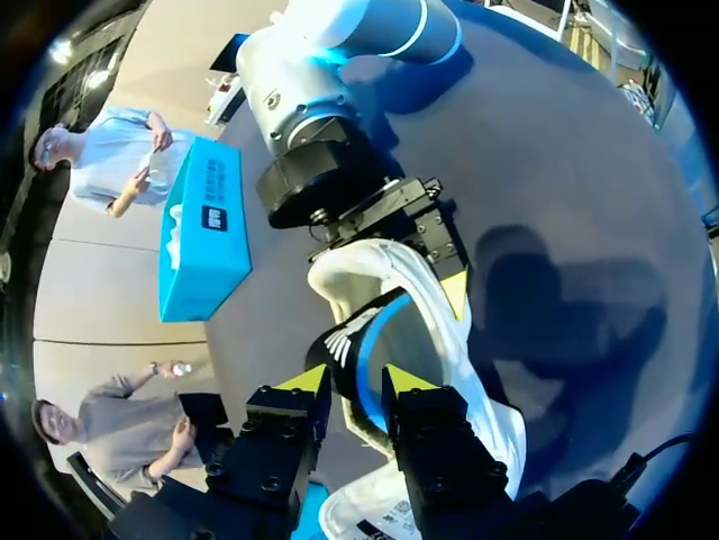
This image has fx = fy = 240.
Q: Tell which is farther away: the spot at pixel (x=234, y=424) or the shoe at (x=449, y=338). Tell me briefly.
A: Probably the spot at pixel (x=234, y=424).
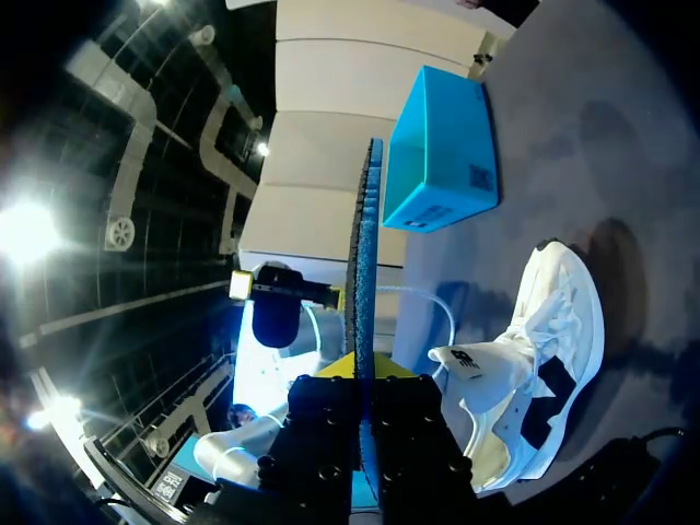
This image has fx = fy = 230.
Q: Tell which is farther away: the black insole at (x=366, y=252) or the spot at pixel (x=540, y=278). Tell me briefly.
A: Probably the spot at pixel (x=540, y=278).
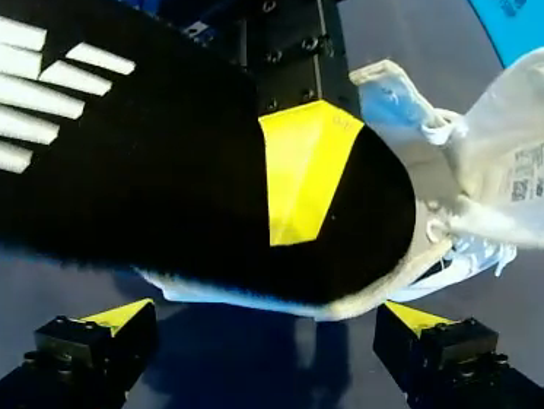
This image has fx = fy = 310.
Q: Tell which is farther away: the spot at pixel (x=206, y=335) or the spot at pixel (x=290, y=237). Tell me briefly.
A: Probably the spot at pixel (x=206, y=335).
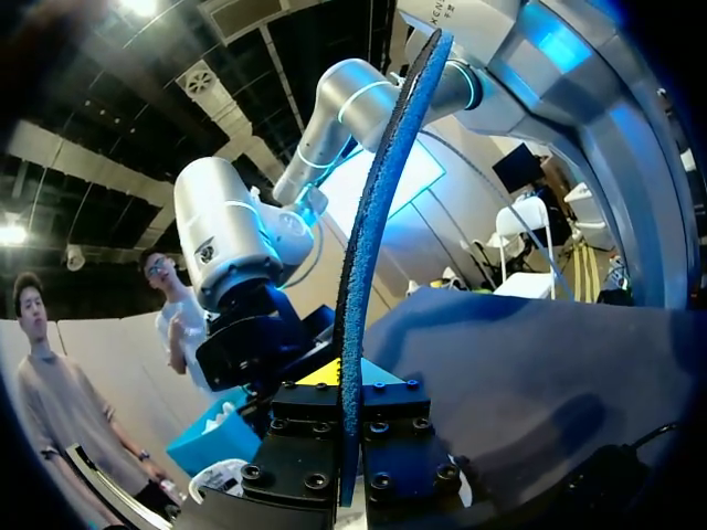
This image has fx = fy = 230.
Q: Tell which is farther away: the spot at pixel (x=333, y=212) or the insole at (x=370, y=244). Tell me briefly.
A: Probably the spot at pixel (x=333, y=212).
